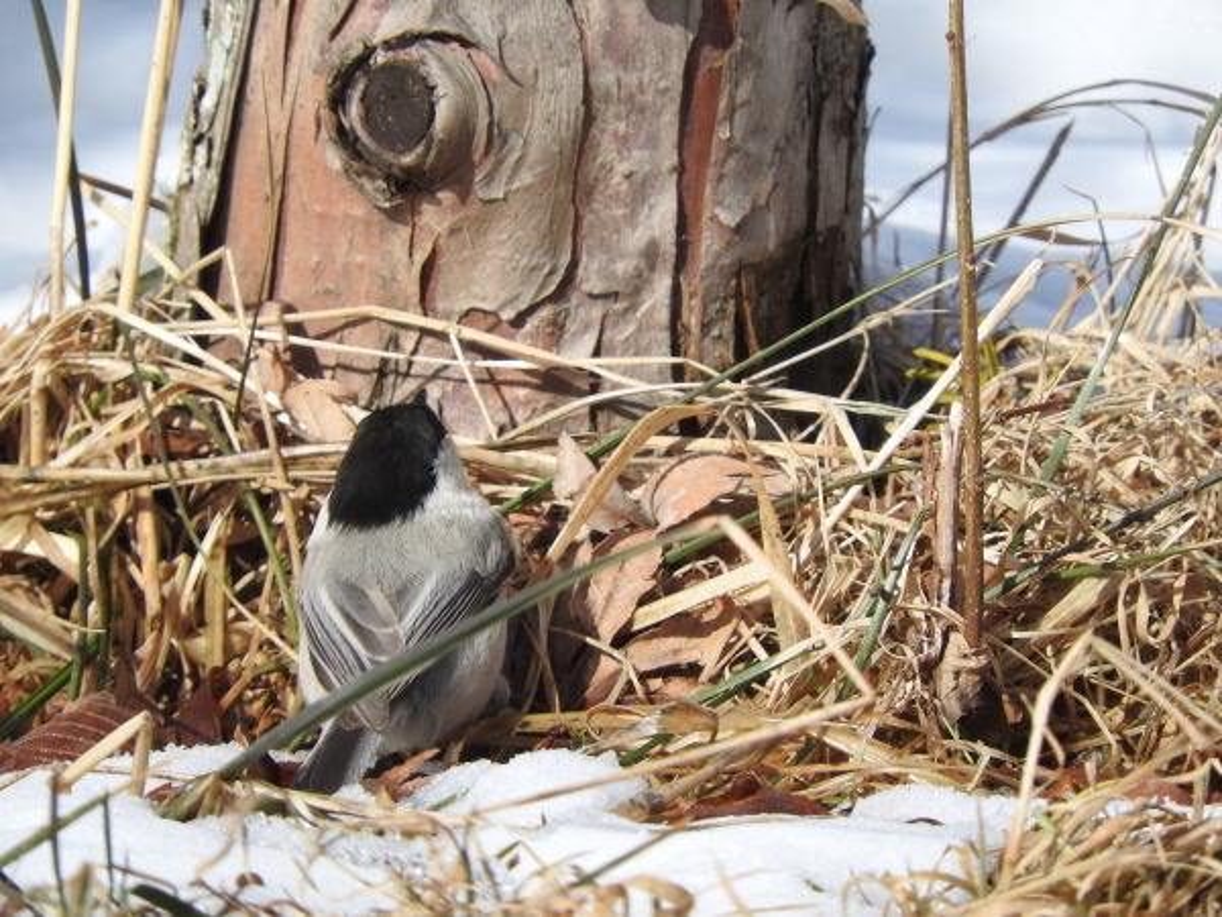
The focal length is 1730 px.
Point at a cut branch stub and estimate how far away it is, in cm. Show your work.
Pixel: (406, 117)
Opposite edges: (345, 172), (471, 62)
Span in pixels = sqrt((471 - 345)^2 + (172 - 62)^2) = 167 px
Actual span ≈ 4.6 cm
Depth = focal length * actual span / span in pixels = 1730 * 4.6 / 167 = 47.7 cm
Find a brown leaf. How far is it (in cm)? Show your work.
Pixel: (601, 614)
Opposite edges: (569, 691), (634, 532)
Span in pixels = sqrt((634 - 569)^2 + (691 - 532)^2) = 172 px
Actual span ≈ 4.6 cm
Depth = focal length * actual span / span in pixels = 1730 * 4.6 / 172 = 46.3 cm
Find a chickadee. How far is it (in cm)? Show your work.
Pixel: (400, 591)
Opposite edges: (359, 779), (424, 408)
Span in pixels = sqrt((424 - 359)^2 + (779 - 408)^2) = 377 px
Actual span ≈ 9.6 cm
Depth = focal length * actual span / span in pixels = 1730 * 9.6 / 377 = 44.1 cm
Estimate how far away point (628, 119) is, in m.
0.489
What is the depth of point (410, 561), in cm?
45.0
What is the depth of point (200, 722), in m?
0.446
